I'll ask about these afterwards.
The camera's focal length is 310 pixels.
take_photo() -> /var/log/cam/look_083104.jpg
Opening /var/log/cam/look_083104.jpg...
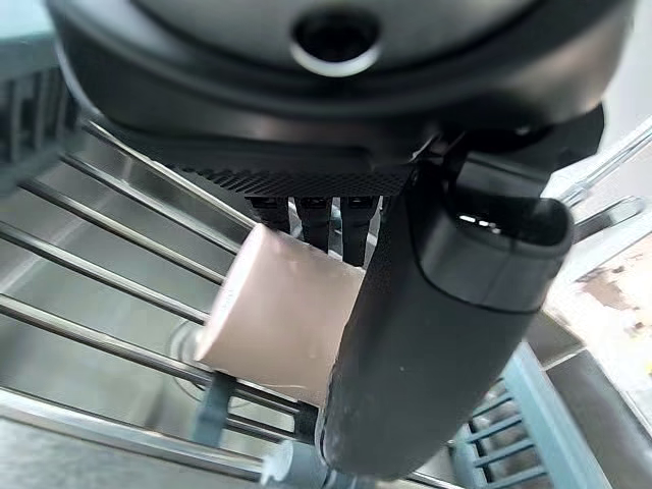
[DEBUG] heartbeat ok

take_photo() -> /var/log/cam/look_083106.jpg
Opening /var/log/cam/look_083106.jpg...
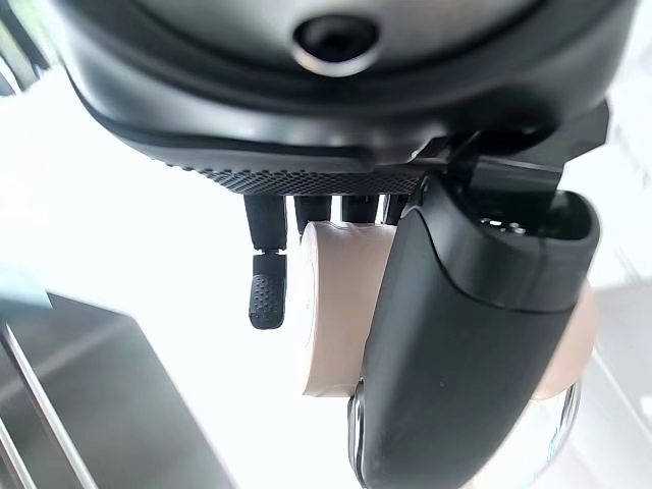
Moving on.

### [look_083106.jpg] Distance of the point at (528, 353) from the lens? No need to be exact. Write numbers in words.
three inches

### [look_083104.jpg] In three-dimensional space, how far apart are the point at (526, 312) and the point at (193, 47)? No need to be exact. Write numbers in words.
three inches

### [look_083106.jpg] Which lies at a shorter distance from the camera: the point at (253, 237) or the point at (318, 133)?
the point at (318, 133)

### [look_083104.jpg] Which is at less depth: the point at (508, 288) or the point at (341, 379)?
the point at (508, 288)

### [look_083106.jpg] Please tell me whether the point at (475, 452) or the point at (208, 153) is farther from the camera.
the point at (475, 452)

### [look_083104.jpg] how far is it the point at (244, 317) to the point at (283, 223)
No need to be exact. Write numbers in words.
two inches

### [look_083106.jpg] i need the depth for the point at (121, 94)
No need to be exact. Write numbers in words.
two inches

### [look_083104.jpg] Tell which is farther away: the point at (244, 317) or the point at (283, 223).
the point at (283, 223)

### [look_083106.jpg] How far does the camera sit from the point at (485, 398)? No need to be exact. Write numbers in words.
three inches

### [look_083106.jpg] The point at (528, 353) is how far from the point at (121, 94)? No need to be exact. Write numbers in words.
four inches

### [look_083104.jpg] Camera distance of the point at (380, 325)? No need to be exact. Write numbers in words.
three inches

